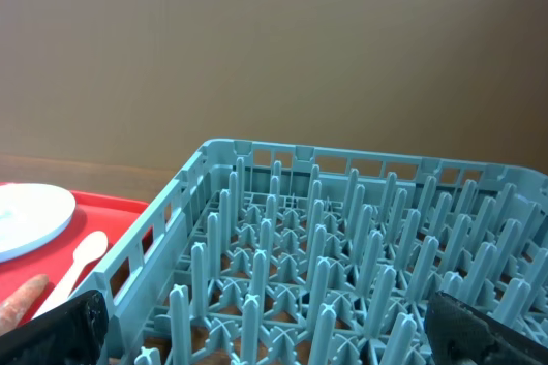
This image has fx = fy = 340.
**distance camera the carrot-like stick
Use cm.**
27.8 cm

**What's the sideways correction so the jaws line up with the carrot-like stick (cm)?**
Left 22.2 cm

